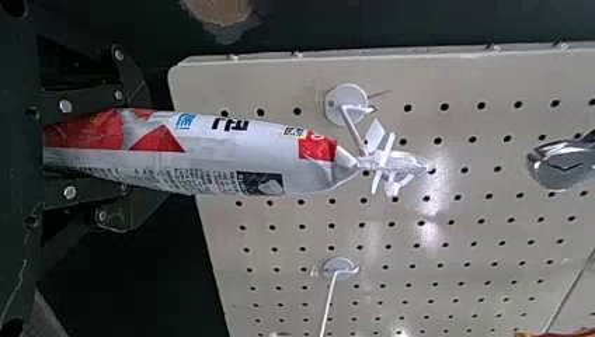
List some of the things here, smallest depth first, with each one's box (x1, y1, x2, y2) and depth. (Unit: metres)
1. white wall hook: [324, 84, 376, 126]; 0.233 m
2. white pegboard: [170, 44, 595, 337]; 0.308 m
3. white wall hook: [319, 257, 359, 337]; 0.320 m

